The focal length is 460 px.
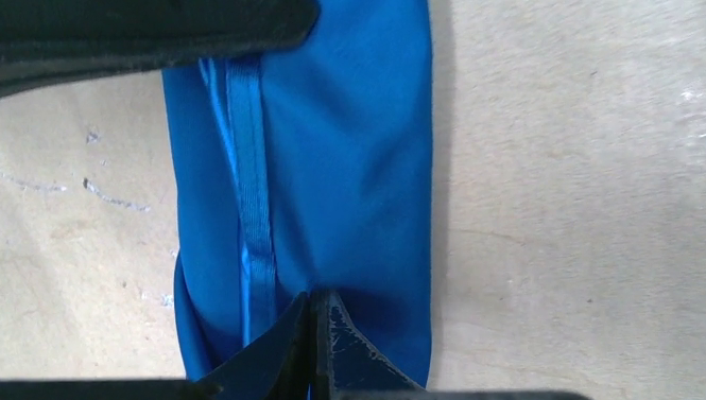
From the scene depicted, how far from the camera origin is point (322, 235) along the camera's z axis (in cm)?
14.2

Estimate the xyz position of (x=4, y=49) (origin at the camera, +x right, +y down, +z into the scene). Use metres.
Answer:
(-0.066, -0.028, 0.085)

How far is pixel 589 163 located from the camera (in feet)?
0.42

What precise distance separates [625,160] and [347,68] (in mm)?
80

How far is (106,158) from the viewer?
171 millimetres

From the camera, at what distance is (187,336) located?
16.2 centimetres

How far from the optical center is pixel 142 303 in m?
0.19

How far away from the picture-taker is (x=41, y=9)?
91 millimetres

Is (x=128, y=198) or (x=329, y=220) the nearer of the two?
(x=329, y=220)

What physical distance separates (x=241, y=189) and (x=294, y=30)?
0.163 ft

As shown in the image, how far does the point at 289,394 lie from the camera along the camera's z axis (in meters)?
0.07

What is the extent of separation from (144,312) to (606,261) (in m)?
0.17

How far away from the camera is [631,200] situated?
12.8 cm

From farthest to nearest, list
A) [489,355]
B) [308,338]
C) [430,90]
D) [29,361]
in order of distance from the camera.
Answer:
[29,361]
[489,355]
[430,90]
[308,338]

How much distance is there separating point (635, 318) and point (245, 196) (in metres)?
0.12

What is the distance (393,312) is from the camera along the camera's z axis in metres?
0.15

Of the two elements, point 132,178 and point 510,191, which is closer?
point 510,191

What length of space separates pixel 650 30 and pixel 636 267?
0.212 feet

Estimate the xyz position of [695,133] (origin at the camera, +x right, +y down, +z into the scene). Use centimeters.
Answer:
(8.8, -1.7, 12.0)

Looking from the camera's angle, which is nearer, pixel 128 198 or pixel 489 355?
pixel 489 355

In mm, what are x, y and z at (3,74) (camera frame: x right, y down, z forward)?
(-71, -25, 92)

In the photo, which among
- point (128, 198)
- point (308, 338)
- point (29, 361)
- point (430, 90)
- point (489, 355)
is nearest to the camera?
point (308, 338)
